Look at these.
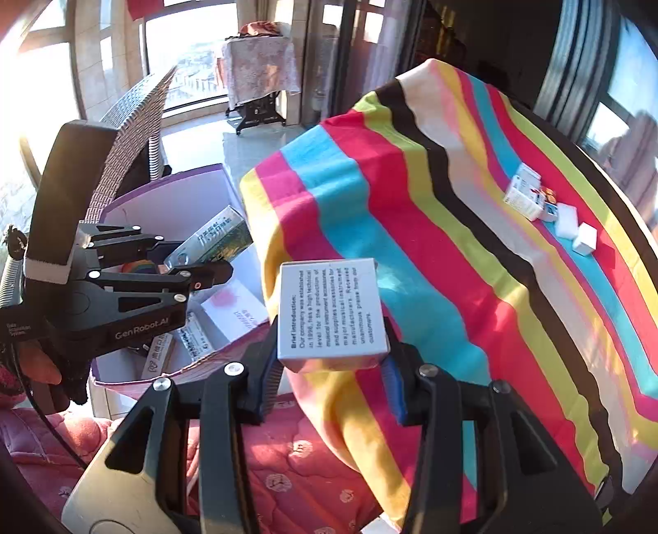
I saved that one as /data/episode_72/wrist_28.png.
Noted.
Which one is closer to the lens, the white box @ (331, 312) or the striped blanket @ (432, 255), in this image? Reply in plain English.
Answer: The white box is closer.
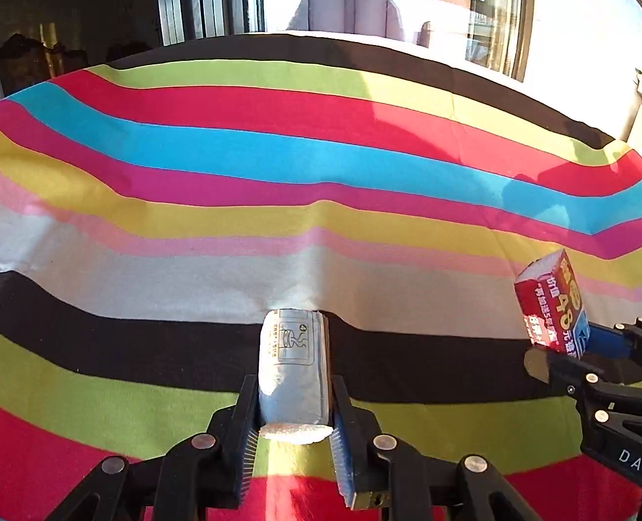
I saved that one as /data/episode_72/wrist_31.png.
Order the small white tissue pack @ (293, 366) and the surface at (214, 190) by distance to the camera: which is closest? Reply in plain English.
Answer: The small white tissue pack @ (293, 366), it seems.
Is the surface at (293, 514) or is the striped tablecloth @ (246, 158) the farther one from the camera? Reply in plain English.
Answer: That's the striped tablecloth @ (246, 158).
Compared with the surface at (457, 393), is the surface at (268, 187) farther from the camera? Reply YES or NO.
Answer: YES
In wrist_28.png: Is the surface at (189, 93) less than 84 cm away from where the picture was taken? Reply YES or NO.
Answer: NO
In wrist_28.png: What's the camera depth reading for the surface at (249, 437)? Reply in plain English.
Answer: Maybe 16.7 cm.
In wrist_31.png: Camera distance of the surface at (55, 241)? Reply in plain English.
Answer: Depth: 16.2 cm.
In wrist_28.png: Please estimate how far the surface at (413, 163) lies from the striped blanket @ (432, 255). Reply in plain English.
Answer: Close to 12.4 cm.
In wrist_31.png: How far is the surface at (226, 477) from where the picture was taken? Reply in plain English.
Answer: 6.0 cm, roughly.
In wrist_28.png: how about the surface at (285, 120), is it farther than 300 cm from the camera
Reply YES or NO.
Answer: NO
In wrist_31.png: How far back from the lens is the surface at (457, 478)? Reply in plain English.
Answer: I'd say 6.0 cm.
